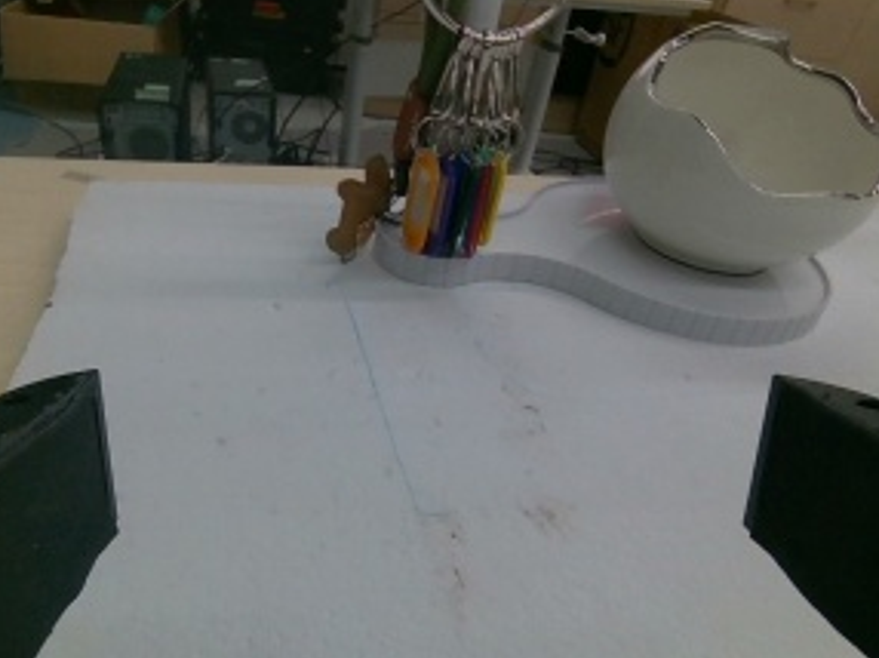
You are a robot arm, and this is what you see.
1. How wide is the white bowl, so I know how far to open the claw?
Roughly 12.6 cm.
2. What depth would a depth sensor at the camera report for the white bowl?
Roughly 30.0 cm.
